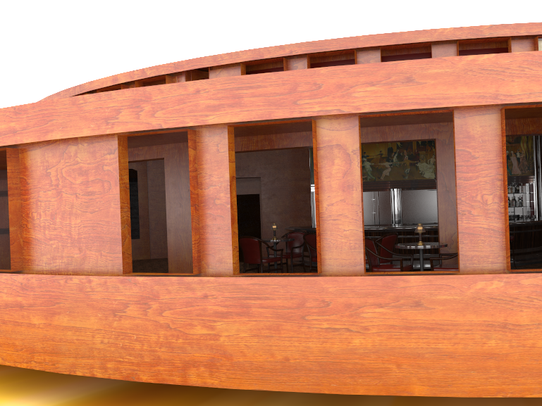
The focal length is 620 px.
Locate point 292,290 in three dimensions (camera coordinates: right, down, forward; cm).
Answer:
(20, 81, 575)

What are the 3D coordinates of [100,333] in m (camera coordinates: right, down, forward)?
(-1.77, 1.36, 6.57)

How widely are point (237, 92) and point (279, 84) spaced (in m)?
0.41

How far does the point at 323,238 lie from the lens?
5.87 metres

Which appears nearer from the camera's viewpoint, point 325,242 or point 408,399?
point 325,242

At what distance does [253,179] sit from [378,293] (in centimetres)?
1239

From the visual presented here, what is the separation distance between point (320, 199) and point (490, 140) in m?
1.63

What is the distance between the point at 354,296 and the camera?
18.3 feet

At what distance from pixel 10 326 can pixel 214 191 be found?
9.95 feet

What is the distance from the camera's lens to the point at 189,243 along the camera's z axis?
30.5 feet

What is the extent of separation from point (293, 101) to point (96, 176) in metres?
2.46

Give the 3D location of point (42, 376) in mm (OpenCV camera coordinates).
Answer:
(-3036, 2318, 8433)

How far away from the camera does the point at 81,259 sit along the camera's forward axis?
6.96 metres

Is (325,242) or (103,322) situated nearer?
(325,242)

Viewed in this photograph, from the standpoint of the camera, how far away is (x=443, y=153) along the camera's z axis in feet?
26.2

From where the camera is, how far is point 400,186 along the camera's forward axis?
17.4 meters

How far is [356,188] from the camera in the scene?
5.78m

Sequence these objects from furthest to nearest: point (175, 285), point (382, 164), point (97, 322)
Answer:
1. point (382, 164)
2. point (97, 322)
3. point (175, 285)

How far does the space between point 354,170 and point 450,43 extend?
3.48 metres

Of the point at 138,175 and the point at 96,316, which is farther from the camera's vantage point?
the point at 138,175

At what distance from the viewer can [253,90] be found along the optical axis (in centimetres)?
585

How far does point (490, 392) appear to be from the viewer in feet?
17.5

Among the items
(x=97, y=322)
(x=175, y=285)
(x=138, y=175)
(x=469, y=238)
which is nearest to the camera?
(x=469, y=238)
